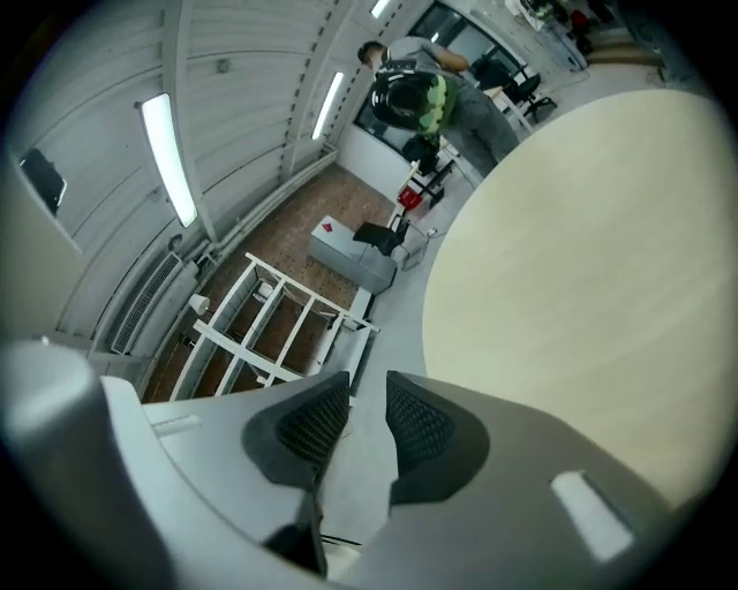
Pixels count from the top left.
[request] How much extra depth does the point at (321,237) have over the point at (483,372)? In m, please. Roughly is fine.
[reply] roughly 2.3 m
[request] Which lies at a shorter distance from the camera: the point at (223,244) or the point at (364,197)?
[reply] the point at (223,244)
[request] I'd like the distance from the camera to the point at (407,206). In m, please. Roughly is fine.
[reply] roughly 4.5 m
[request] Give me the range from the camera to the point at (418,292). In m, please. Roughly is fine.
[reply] roughly 2.1 m
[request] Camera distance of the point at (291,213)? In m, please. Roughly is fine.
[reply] roughly 3.2 m
